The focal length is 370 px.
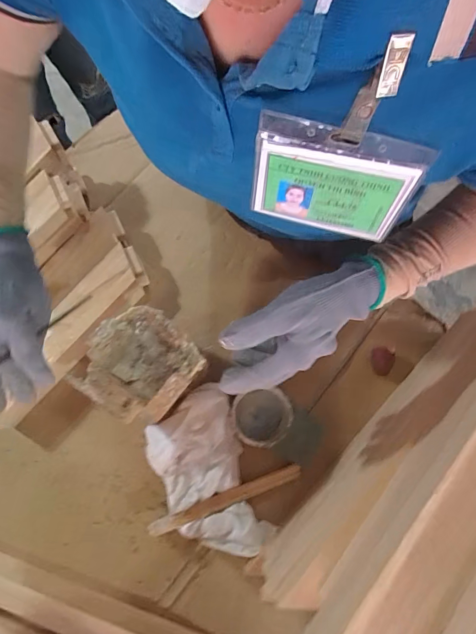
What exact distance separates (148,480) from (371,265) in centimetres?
42.7

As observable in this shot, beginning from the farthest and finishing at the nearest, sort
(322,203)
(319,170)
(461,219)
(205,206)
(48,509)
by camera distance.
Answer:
(205,206) > (48,509) > (461,219) > (322,203) > (319,170)

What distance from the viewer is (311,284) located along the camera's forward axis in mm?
299

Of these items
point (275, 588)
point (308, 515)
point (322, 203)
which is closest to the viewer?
point (322, 203)

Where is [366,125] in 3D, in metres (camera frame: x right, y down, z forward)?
(0.068, -0.102, 0.194)

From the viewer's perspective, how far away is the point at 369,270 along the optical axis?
0.970 ft

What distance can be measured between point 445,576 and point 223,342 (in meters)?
0.24

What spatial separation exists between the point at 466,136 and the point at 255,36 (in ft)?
0.42

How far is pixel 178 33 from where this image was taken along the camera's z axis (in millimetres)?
209

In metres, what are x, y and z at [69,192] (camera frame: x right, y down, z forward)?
(-0.257, -0.189, 0.559)

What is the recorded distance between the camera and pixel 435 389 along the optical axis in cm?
42.3

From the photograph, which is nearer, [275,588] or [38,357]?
[38,357]

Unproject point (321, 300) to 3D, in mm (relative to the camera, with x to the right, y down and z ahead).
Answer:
(66, -13, 292)

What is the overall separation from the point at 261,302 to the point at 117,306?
223mm

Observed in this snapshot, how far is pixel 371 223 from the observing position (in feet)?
0.84

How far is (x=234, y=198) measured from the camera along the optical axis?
0.30 metres

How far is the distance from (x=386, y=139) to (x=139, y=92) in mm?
174

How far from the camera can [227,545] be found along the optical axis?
501mm

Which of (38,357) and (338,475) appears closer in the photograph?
(38,357)

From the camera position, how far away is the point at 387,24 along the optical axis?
15.0 centimetres

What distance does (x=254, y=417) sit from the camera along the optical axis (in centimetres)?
53.9

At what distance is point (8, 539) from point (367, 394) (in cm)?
54.3

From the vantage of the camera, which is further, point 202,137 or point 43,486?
point 43,486
